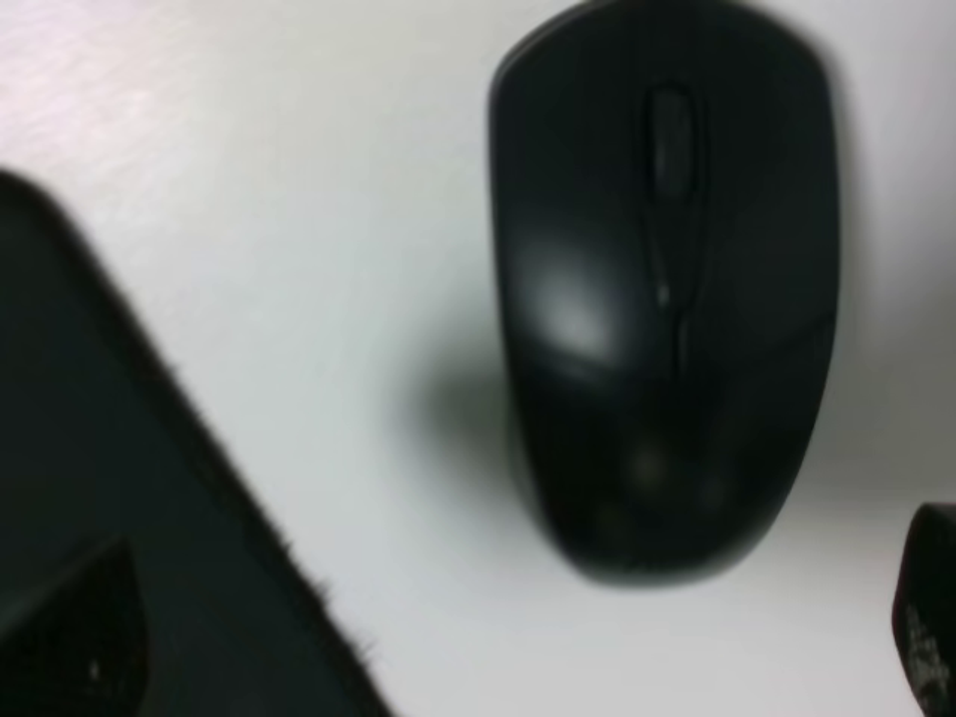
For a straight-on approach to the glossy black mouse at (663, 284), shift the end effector 2.7 cm to the right and 2.9 cm up.
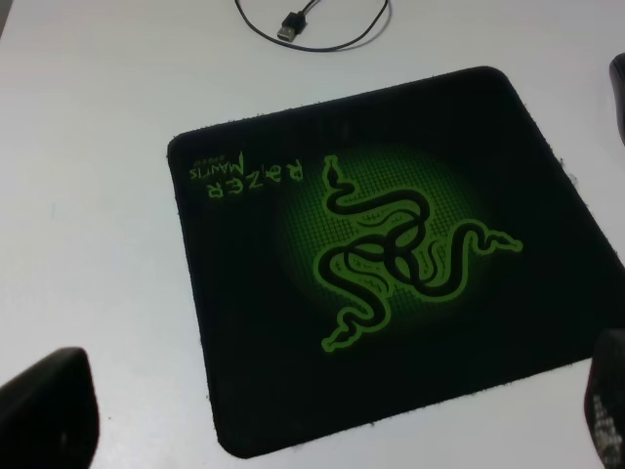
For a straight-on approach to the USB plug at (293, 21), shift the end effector 2.2 cm to the left and 4.6 cm up.
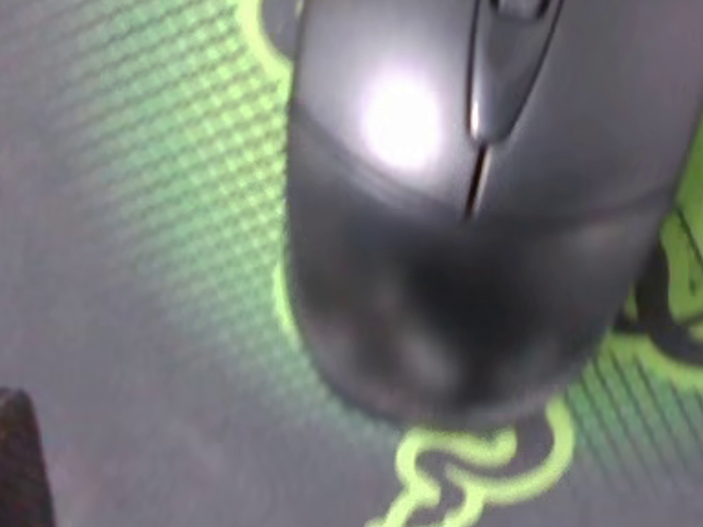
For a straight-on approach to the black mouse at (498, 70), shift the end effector 0.2 cm to the right and 3.3 cm up.
